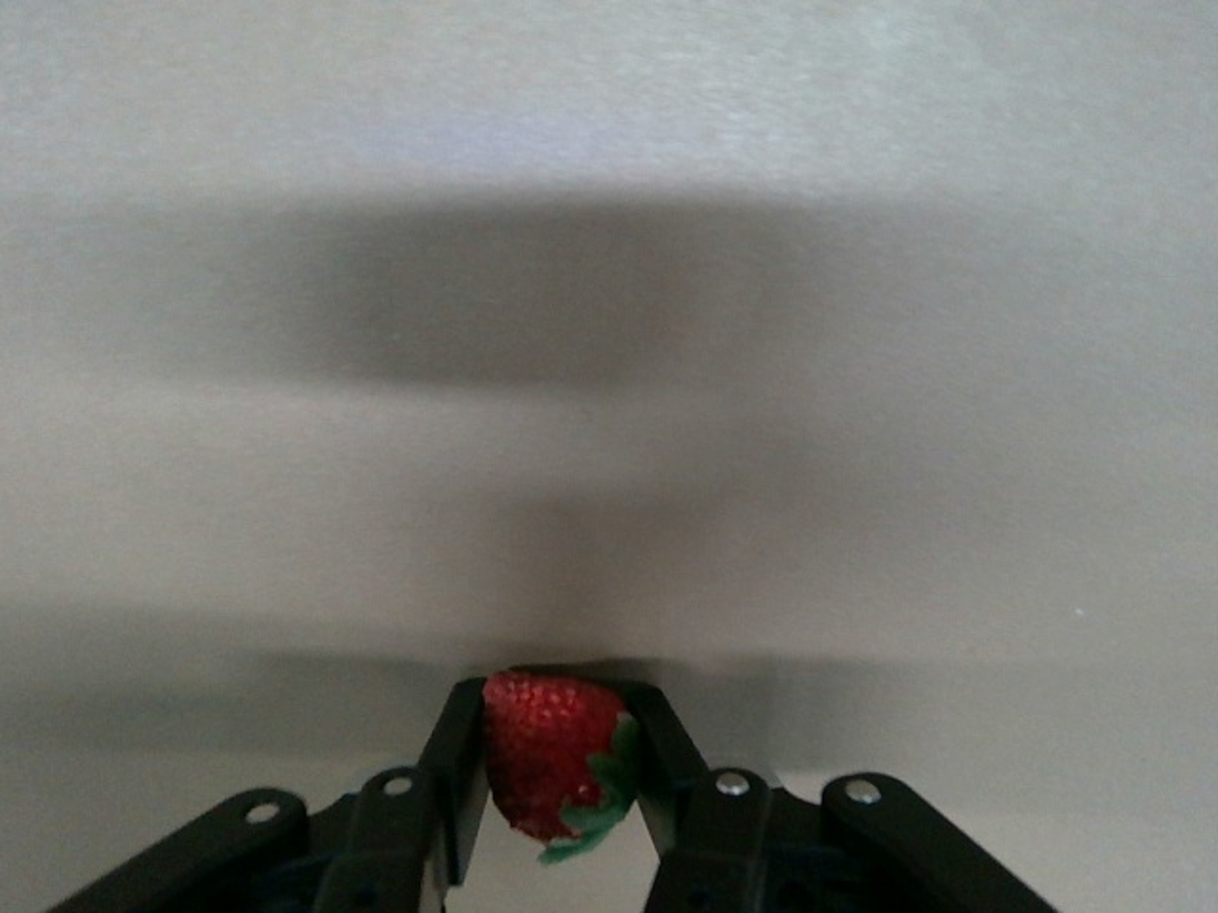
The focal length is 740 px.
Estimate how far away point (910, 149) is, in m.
0.11
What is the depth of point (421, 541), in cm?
14.2
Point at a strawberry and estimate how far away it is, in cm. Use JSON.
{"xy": [560, 733], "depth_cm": 13.7}
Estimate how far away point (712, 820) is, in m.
0.11
